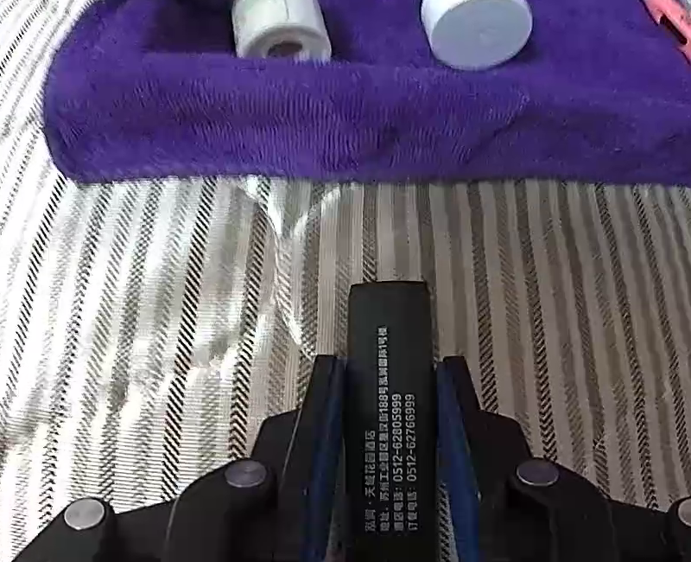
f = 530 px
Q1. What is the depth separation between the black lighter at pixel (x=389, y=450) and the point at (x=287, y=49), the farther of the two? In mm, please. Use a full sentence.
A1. Seen from the camera, the point at (x=287, y=49) lies further off than the black lighter at pixel (x=389, y=450) by about 32 millimetres.

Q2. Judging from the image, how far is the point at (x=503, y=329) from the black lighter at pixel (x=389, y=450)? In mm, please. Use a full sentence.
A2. The distance separating the point at (x=503, y=329) and the black lighter at pixel (x=389, y=450) is roughly 50 millimetres.

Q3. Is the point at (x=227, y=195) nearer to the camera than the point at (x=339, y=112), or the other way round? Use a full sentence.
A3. Comparing the point at (x=339, y=112) and the point at (x=227, y=195), the smaller distance from the camera belongs to the point at (x=339, y=112).

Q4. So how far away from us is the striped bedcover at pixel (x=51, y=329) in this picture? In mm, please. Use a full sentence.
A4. The image puts the striped bedcover at pixel (x=51, y=329) at a depth of 126 millimetres.

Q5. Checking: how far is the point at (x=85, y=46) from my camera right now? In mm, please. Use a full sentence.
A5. The image puts the point at (x=85, y=46) at a depth of 118 millimetres.

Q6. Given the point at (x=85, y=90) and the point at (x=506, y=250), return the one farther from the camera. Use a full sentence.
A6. Looking at the point at (x=85, y=90) and the point at (x=506, y=250), the one further back is the point at (x=506, y=250).

